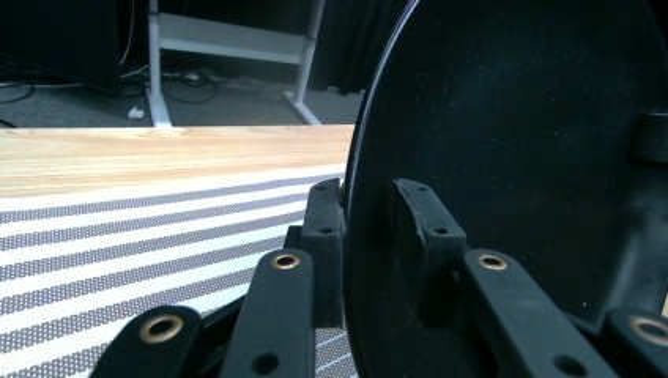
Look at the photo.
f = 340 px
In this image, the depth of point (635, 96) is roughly 17.6 cm.
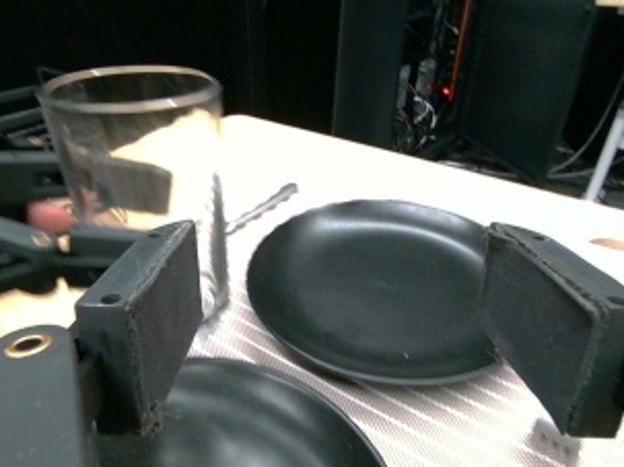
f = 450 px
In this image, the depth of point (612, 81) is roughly 163.4 cm.
